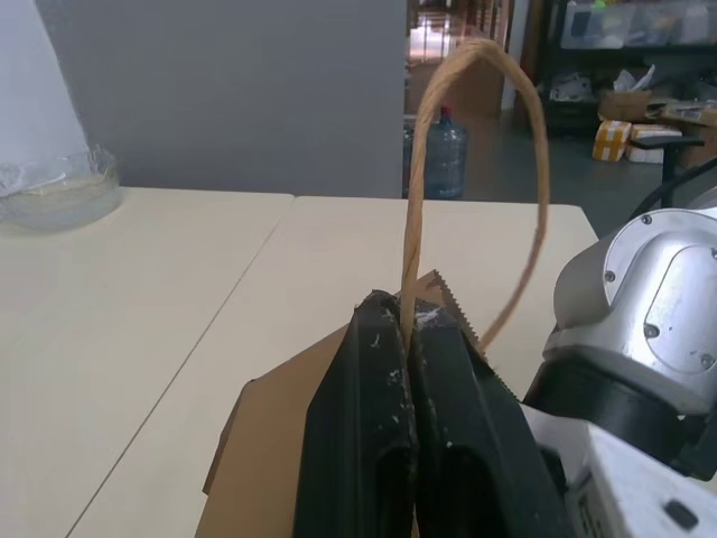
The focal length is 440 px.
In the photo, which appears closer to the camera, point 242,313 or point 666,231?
point 666,231

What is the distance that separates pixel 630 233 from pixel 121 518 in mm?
313

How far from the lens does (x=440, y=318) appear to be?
7.8 cm

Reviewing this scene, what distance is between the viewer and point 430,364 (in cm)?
6.7

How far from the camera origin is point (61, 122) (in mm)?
722

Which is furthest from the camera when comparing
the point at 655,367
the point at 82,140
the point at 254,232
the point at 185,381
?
the point at 82,140

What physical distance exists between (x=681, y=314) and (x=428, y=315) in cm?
11.8

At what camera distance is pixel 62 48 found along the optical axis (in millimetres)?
690

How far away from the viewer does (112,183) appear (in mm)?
649

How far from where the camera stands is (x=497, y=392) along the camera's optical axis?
6.5 cm

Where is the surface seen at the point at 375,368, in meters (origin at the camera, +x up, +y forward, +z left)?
(-0.015, 0.066, -0.002)

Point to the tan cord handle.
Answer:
[416,192]

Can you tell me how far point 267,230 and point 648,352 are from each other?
48.1 centimetres

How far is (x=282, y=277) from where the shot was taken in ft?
1.570

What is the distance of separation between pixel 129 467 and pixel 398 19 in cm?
63.6

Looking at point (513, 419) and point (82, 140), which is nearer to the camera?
point (513, 419)

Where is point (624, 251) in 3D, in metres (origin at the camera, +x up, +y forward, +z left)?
(0.007, 0.164, -0.099)

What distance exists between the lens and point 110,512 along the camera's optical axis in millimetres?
267
